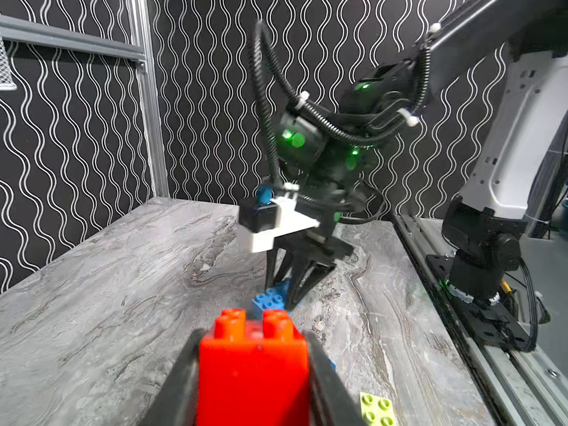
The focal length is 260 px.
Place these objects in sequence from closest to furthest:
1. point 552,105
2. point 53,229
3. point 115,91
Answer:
1. point 552,105
2. point 53,229
3. point 115,91

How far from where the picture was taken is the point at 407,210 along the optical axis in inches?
30.02

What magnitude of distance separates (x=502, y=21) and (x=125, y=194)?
0.809 m

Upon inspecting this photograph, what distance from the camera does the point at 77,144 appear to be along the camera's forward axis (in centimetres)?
52.3

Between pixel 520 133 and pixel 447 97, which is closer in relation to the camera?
pixel 520 133

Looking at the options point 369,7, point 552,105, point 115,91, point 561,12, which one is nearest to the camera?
point 561,12

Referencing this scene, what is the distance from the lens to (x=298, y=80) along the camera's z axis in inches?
26.16

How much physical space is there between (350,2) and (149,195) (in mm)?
753

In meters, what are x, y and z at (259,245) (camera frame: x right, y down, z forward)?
(-0.026, 0.029, 0.257)

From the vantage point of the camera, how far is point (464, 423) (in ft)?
1.005

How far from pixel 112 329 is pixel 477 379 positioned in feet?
1.599

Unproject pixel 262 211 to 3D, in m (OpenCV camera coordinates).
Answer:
(-0.023, -0.002, 0.250)

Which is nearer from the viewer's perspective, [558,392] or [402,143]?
[558,392]

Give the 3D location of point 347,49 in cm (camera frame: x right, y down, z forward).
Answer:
(14.7, -36.6, 62.0)

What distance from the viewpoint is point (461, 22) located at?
0.272 meters

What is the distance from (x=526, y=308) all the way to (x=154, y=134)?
933 mm

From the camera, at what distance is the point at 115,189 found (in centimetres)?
65.4

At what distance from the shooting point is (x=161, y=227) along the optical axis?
0.627 metres

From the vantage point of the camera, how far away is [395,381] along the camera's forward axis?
0.337 metres

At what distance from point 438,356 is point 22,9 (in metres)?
0.828

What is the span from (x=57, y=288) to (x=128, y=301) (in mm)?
138

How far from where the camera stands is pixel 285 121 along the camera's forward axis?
10.96 inches

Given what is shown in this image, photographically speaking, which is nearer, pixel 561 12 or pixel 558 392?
pixel 561 12
